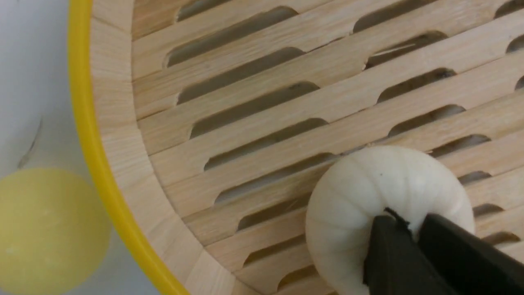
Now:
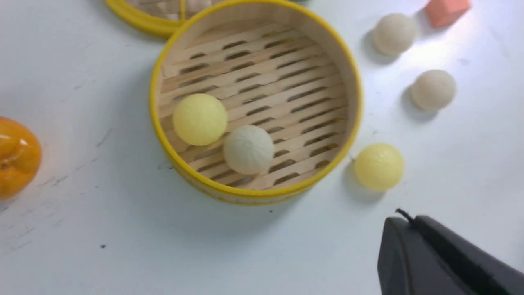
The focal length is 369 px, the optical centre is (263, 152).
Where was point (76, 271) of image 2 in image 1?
out of view
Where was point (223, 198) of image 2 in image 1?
out of view
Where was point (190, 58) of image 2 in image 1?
out of view
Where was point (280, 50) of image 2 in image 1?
out of view
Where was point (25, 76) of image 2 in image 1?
out of view
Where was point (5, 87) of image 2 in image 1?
out of view
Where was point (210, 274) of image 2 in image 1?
out of view
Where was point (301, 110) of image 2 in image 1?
out of view
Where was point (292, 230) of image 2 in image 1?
out of view
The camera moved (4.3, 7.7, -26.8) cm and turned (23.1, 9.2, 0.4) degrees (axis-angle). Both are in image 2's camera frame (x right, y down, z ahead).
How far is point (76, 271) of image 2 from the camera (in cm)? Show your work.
Same point in image 1: out of view, so can't triangulate
Estimated depth ~ 37.3 cm
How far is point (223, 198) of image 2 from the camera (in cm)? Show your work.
Same point in image 1: out of view, so can't triangulate
Estimated depth ~ 38.7 cm
